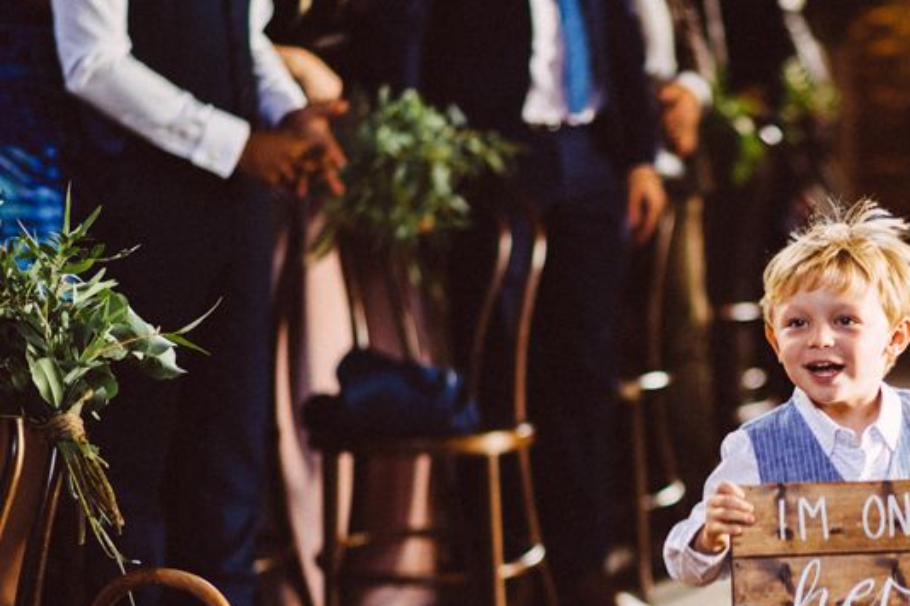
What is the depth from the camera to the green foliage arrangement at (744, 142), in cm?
980.8
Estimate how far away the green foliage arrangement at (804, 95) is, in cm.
1128.3
